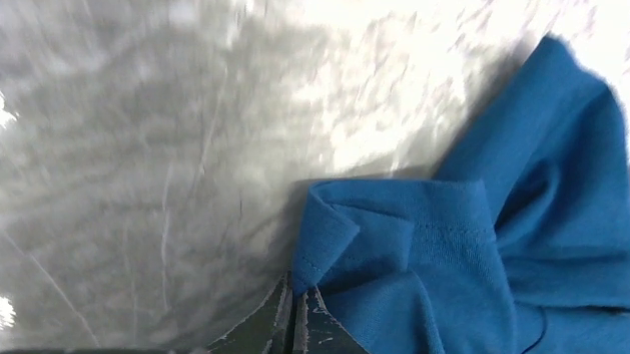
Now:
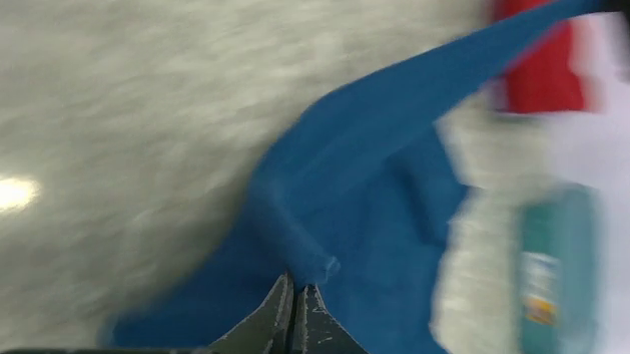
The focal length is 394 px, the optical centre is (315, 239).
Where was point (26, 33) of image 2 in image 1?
[59, 195]
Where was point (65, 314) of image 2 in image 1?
out of view
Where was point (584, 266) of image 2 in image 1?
out of view
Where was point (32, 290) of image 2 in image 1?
out of view
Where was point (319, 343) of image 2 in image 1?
on the gripper
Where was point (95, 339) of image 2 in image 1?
out of view
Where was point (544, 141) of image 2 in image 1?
out of view
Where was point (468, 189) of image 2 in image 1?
out of view
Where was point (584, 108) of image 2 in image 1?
out of view
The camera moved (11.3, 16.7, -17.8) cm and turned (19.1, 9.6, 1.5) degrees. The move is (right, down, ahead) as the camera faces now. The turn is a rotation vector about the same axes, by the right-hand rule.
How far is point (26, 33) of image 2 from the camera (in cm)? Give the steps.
Same point in image 1: (59, 195)
Lens distortion: small
With the camera's turn undone = (59, 195) rotated by (-19.1, -9.6, -1.5) degrees = (-55, 340)
Parallax in y = 340 − 33 = 307 px
Pixels from centre = 340 − 239 = 101 px
Depth = (focal length × move down − pixels from centre × move ahead) ÷ parallax = (394 × 16.7 − 101 × (-17.8)) ÷ 307 = (6579.8 − (-1797.8)) ÷ 307 = 8377.6 ÷ 307 = 27.3 cm
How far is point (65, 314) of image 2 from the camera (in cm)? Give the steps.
Same point in image 1: out of view, so can't triangulate
Estimated depth ≈ 28.7 cm
